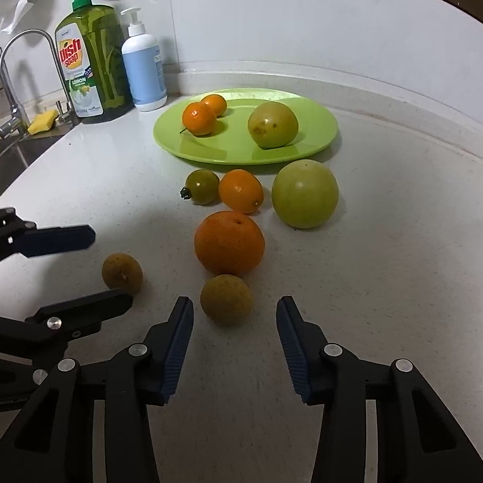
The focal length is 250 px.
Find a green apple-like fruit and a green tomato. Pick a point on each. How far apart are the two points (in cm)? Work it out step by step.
Green apple-like fruit: pixel (304, 193), depth ≈ 15.9 cm
Green tomato: pixel (202, 186), depth ≈ 19.0 cm
Offset across the image ≈ 7.2 cm
Depth offset = 19.0 − 15.9 = 3.1 cm
Total distance = √(offset across the image² + depth offset²) = √(7.2² + 3.1²) = 7.8 cm
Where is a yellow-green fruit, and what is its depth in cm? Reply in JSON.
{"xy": [272, 124], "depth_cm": 21.4}
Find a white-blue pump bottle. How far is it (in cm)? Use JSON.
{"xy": [143, 67], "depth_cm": 30.0}
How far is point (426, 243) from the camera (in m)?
0.167
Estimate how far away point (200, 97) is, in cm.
33.2
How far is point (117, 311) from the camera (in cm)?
12.1
